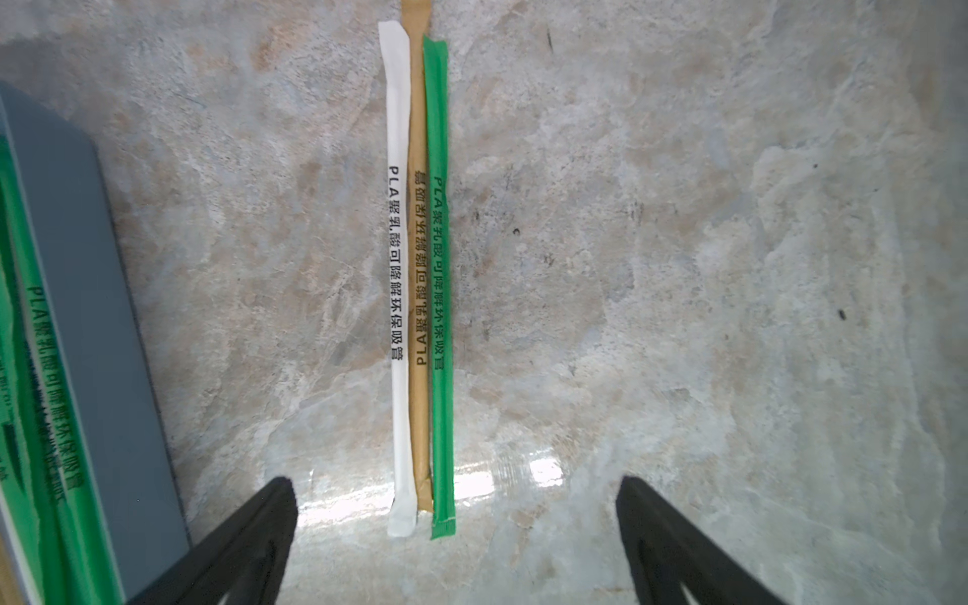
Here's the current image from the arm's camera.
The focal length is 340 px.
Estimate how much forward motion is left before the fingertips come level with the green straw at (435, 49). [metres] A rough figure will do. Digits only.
0.15

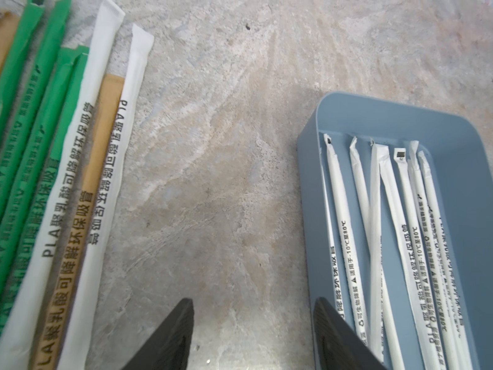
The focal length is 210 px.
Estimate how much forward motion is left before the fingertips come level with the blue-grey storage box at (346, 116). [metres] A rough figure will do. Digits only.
0.12

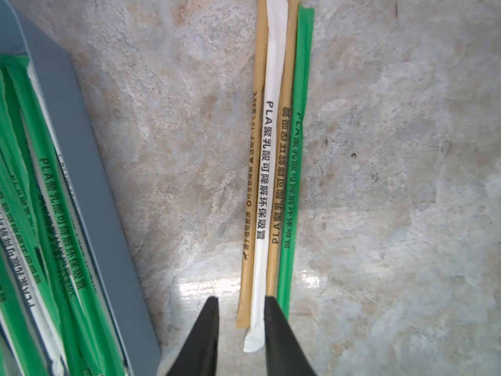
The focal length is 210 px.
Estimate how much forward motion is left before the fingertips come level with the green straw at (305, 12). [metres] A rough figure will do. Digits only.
0.12

